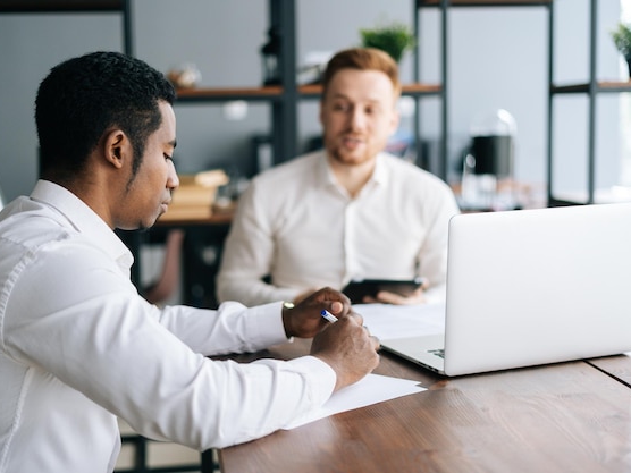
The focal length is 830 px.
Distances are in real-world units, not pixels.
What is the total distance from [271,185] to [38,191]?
54.6 inches

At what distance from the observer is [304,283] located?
255 cm

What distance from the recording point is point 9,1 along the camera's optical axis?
3127mm

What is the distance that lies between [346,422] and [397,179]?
60.6 inches

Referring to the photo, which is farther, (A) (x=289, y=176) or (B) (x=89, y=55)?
(A) (x=289, y=176)

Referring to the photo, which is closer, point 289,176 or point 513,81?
point 289,176

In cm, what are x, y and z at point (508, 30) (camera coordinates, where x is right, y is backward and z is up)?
(173, -738, 185)

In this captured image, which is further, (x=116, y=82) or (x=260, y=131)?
(x=260, y=131)

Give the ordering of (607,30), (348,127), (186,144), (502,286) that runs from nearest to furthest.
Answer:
(502,286)
(348,127)
(607,30)
(186,144)

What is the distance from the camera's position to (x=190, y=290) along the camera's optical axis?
4606 mm

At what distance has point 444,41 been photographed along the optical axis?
318cm

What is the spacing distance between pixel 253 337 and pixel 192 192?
1.69 m

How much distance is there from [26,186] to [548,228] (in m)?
6.36

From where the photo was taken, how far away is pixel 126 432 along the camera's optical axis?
11.9 ft

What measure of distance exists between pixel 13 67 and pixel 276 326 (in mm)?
5983

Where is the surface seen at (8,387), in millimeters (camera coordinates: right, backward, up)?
(-410, -1107, -202)

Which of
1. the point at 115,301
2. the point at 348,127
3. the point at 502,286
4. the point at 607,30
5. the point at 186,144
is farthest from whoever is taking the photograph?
the point at 186,144

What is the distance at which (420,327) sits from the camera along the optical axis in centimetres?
166

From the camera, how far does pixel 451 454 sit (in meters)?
1.04

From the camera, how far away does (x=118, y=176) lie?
3.99ft

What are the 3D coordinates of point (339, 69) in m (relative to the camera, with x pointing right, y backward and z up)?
(0.08, -2.58, 0.52)

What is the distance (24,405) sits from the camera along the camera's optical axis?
1110mm

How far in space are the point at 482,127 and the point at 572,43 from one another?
1.21 meters
